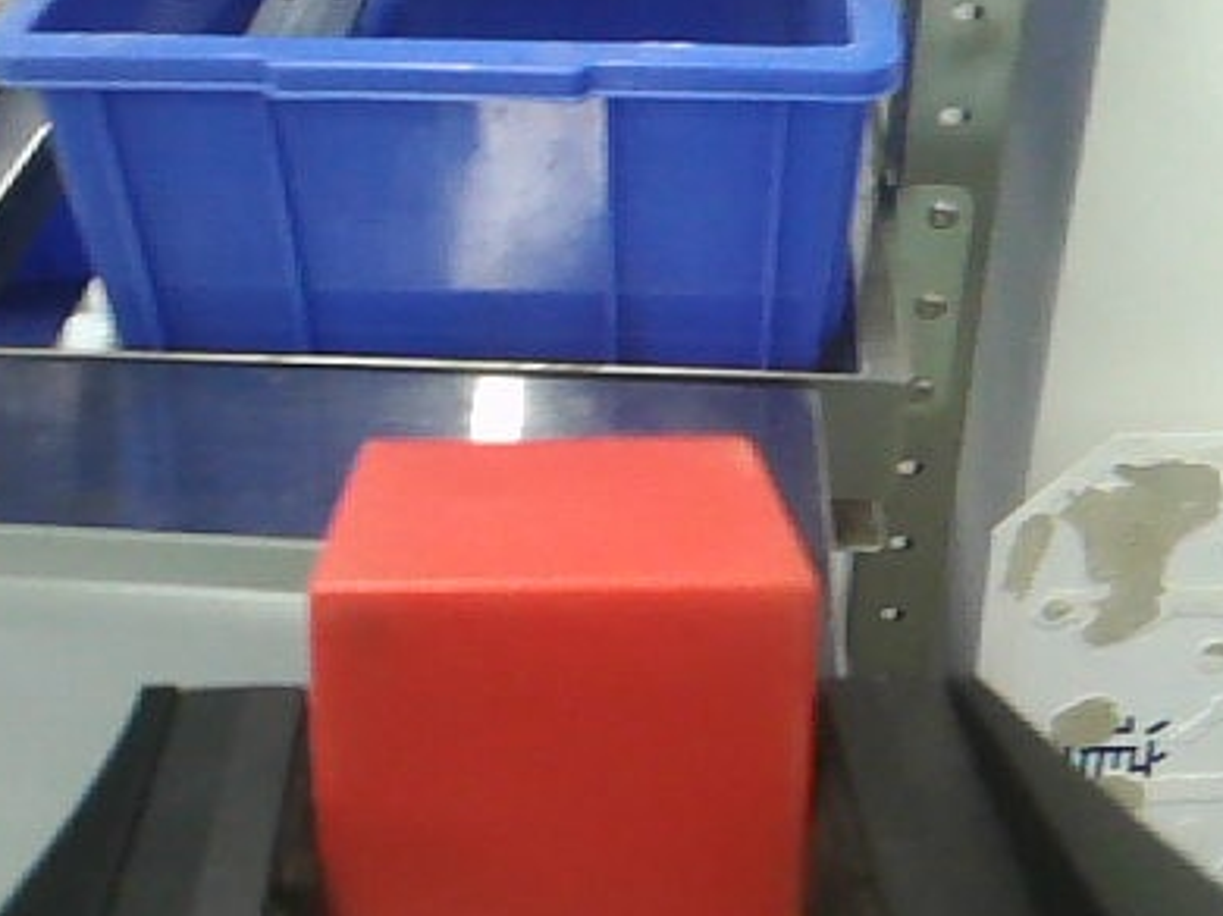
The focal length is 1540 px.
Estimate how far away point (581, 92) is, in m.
0.580
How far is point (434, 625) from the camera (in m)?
0.101
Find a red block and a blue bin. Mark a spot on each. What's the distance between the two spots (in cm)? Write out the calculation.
Red block: pixel (569, 632), depth ≈ 10.2 cm
Blue bin: pixel (575, 139), depth ≈ 60.4 cm
Difference across the image ≈ 10.7 cm
Depth difference = 60.4 - 10.2 = 50.2 cm
Straight-line distance = √(difference across the image² + depth difference²) = √(10.7² + 50.2²) = 51.3 cm
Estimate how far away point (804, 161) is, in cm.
60.7
